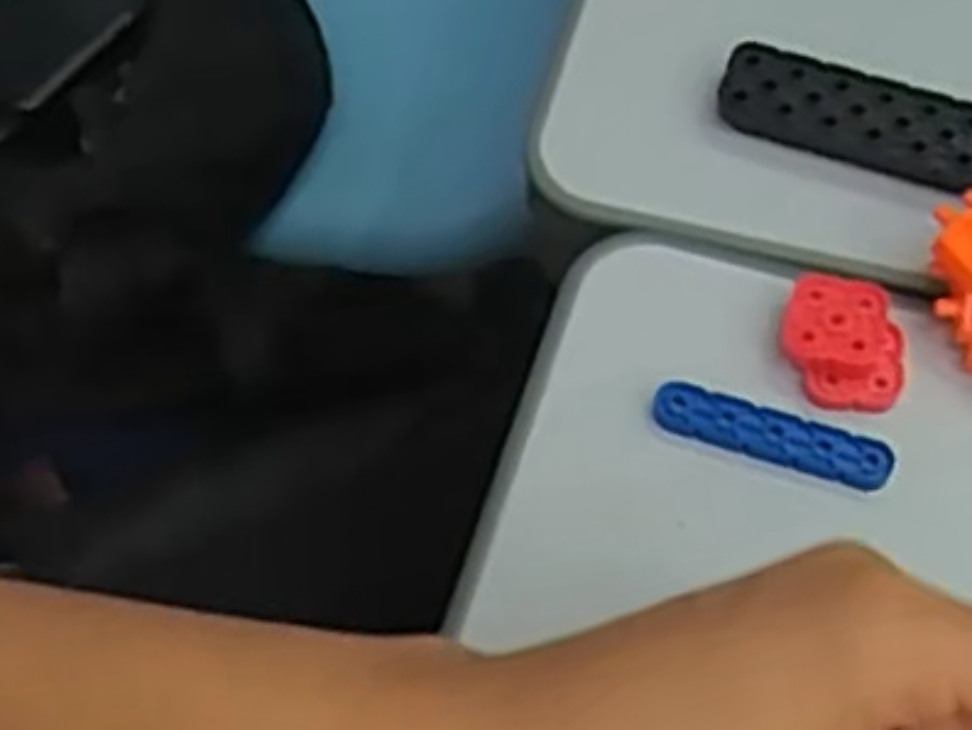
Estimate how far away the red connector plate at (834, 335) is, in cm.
38.1
